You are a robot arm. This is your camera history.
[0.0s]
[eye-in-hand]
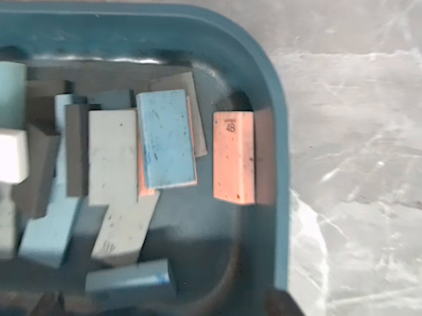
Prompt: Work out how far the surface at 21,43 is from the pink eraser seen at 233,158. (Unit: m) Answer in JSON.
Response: {"result_m": 0.135}

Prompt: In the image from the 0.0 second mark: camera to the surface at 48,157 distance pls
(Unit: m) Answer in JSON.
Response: {"result_m": 0.227}

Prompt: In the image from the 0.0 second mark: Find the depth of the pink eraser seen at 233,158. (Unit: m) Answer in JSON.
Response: {"result_m": 0.240}

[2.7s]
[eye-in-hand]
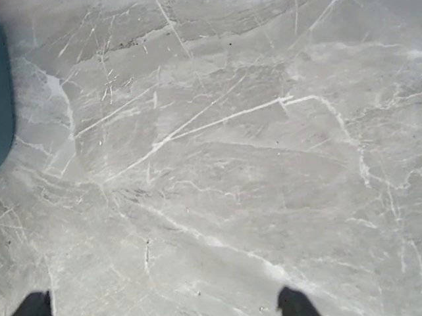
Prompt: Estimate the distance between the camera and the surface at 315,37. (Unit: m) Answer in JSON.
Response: {"result_m": 0.299}

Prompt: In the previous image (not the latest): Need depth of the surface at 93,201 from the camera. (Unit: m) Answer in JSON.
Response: {"result_m": 0.225}

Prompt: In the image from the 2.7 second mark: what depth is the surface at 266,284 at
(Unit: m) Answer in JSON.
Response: {"result_m": 0.295}

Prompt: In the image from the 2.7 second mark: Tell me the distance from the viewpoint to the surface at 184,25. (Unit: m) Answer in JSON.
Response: {"result_m": 0.315}

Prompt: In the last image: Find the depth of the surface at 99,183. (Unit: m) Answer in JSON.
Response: {"result_m": 0.317}

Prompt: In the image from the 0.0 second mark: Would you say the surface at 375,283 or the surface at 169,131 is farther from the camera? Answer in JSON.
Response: {"result": "surface at 375,283"}

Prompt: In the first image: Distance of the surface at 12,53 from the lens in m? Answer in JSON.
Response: {"result_m": 0.248}

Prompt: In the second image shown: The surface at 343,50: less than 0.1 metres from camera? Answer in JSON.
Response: {"result": false}

